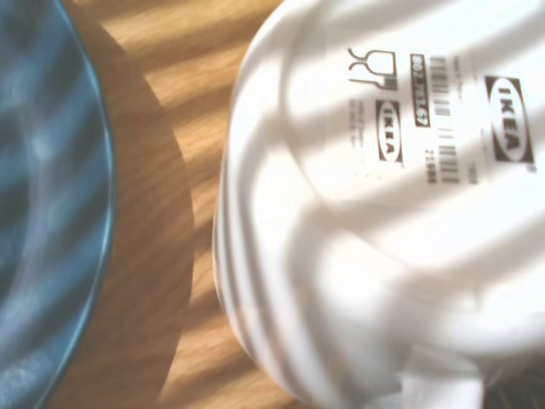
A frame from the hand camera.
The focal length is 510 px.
Looking through the camera, the spot at pixel column 213, row 318 is about 177 mm away.
The distance between the camera and the spot at pixel column 197, row 71 comes out to 192 mm.
The distance from the camera to the spot at pixel column 111, row 292 is 171 mm.
The vector from the spot at pixel column 205, row 228 to the spot at pixel column 197, row 71 has a length of 60 mm.
